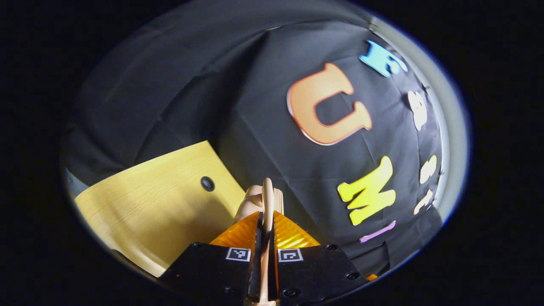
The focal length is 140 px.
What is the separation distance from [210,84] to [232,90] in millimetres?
82

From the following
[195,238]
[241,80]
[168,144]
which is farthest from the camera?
[168,144]

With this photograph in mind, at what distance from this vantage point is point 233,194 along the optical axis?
16.95 inches

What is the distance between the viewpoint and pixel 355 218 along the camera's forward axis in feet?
1.586

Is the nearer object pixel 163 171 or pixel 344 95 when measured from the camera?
pixel 163 171

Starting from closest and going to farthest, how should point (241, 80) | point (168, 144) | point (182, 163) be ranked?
point (182, 163) < point (241, 80) < point (168, 144)

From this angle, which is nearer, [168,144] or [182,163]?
[182,163]

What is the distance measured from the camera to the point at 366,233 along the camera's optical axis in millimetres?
515

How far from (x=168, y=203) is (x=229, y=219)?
0.193 meters

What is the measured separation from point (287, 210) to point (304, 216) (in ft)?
0.258

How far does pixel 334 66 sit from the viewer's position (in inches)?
13.07

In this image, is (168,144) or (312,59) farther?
(168,144)

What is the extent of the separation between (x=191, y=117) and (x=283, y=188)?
1.465 feet

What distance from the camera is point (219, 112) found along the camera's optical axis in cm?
40.4

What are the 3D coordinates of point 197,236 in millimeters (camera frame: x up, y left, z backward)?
(-200, 160, -207)

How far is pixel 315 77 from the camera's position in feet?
1.154

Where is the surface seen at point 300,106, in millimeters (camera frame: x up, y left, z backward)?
(168, -89, -384)

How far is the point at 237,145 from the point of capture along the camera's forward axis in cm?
43.7

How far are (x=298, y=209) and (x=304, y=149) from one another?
275 millimetres

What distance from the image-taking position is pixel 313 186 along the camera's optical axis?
454mm

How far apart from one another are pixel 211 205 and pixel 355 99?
583 millimetres

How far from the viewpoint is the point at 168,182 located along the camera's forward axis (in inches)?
8.89

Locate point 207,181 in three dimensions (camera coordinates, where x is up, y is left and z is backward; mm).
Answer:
(-87, 182, -348)
